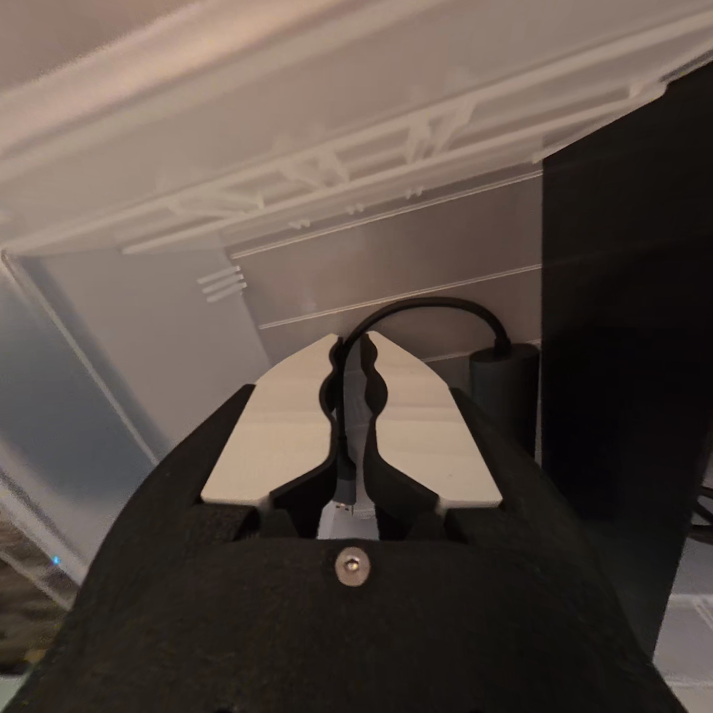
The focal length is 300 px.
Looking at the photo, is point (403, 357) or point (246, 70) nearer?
point (246, 70)

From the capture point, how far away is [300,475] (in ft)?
0.22

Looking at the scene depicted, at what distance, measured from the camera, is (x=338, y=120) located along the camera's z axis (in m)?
0.04

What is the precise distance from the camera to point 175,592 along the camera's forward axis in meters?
0.05

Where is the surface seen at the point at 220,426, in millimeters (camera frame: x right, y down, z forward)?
(-36, 19, 79)

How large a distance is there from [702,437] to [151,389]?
0.22 m

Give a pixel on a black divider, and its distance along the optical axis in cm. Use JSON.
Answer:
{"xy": [617, 347], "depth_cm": 8.6}

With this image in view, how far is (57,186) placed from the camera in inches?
1.71

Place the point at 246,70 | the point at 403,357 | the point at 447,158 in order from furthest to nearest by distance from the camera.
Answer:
the point at 403,357, the point at 447,158, the point at 246,70

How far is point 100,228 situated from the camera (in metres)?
0.06

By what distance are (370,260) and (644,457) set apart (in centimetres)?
11.2

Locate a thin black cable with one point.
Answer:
(424, 305)

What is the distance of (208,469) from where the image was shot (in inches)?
2.69

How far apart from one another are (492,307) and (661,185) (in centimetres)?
7.3

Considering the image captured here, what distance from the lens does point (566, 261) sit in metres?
0.10

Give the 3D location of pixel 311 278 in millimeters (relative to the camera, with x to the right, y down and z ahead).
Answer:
(-21, -36, 137)

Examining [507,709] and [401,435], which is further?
[401,435]

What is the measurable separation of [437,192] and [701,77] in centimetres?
7.3

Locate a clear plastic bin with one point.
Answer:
(116, 308)

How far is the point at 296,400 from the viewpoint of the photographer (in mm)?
89
